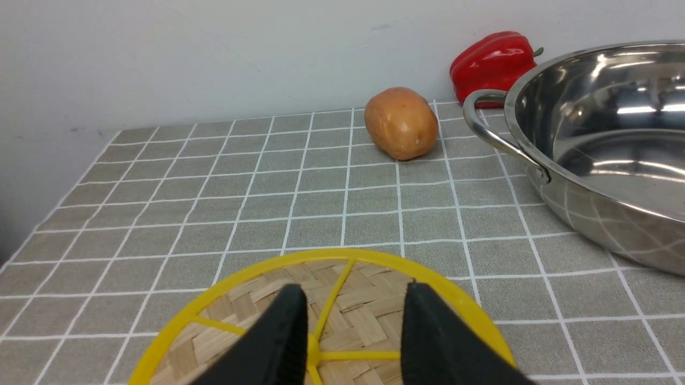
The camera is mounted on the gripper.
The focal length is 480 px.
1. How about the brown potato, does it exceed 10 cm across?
no
